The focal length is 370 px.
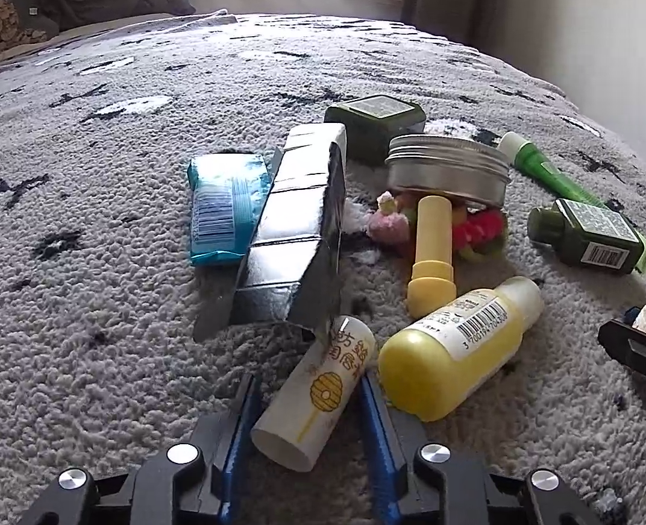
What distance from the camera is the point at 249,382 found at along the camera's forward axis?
10.7 cm

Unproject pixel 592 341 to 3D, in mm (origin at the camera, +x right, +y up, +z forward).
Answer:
(131, -35, 143)

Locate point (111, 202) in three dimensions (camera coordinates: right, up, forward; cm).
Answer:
(-12.0, 3.7, 18.6)

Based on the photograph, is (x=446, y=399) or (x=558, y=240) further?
(x=558, y=240)

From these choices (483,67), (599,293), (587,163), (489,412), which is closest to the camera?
(489,412)

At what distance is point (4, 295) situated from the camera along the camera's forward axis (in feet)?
0.418

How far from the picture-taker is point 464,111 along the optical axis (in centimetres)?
36.7

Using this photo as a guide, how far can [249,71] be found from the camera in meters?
0.392

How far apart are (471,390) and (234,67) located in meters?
0.434

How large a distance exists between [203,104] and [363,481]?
316 millimetres

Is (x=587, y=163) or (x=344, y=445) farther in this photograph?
(x=587, y=163)

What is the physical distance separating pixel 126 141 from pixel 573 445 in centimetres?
32.6

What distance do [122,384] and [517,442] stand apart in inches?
5.42

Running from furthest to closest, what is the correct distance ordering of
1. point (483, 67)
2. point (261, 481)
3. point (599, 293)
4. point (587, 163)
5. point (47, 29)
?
point (47, 29) > point (483, 67) > point (587, 163) > point (599, 293) > point (261, 481)

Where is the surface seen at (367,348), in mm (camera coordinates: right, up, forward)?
(14, -27, 117)

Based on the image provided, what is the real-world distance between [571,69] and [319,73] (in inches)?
54.80

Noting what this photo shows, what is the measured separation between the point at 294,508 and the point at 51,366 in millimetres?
101

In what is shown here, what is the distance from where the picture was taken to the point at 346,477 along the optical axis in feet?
0.313

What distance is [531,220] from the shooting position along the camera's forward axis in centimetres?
19.8

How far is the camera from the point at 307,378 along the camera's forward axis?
103 mm

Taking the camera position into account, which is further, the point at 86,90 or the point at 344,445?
the point at 86,90

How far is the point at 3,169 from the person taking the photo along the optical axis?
8.68 inches

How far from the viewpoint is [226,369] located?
0.119 meters
